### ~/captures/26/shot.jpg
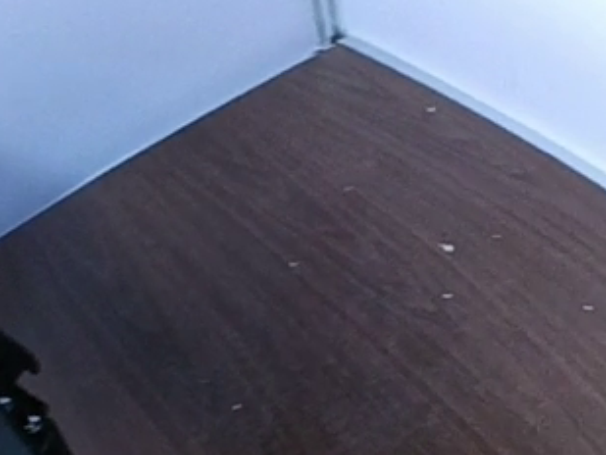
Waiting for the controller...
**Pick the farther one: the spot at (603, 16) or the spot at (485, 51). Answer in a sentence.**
Looking at the spot at (603, 16) and the spot at (485, 51), the one further back is the spot at (485, 51).

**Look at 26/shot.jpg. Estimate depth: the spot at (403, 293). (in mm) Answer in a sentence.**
Measured from the camera, the spot at (403, 293) is 567mm away.

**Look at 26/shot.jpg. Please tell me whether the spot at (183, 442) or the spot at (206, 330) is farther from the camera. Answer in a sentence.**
Given the spot at (183, 442) and the spot at (206, 330), the farther one from the lens is the spot at (206, 330).

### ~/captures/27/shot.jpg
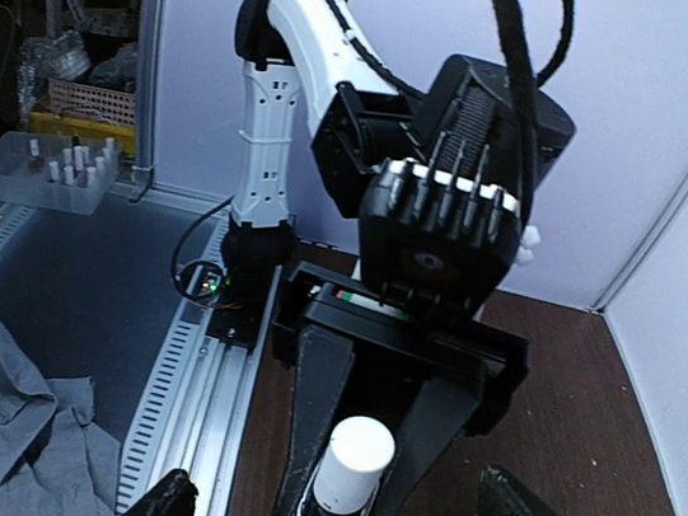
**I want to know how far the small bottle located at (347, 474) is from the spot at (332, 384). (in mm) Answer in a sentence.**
The Euclidean distance from the small bottle located at (347, 474) to the spot at (332, 384) measures 43mm.

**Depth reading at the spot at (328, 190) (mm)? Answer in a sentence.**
In this image, the depth of the spot at (328, 190) is roughly 270mm.

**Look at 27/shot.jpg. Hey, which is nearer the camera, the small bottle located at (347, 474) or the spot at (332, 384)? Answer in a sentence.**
From the camera's viewpoint, the closer of the small bottle located at (347, 474) and the spot at (332, 384) is the small bottle located at (347, 474).

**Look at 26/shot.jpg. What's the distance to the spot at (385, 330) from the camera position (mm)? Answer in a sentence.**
The spot at (385, 330) lies at roughly 542mm from the camera.

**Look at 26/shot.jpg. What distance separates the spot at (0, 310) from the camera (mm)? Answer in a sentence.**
Looking through the camera, the spot at (0, 310) is about 620mm away.

